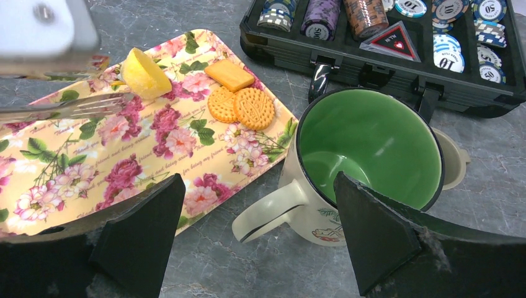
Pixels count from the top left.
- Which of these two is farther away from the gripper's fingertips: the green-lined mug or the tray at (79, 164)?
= tray
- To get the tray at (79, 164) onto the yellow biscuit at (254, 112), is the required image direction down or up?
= up
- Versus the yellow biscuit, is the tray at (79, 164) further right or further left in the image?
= left
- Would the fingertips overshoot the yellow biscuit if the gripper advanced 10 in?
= Yes
